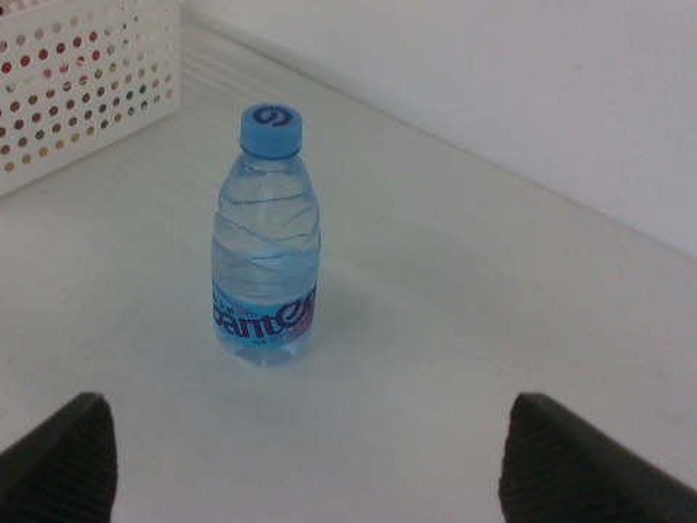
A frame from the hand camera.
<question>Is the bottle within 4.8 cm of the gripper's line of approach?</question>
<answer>yes</answer>
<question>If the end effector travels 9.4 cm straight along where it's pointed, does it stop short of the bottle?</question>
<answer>yes</answer>
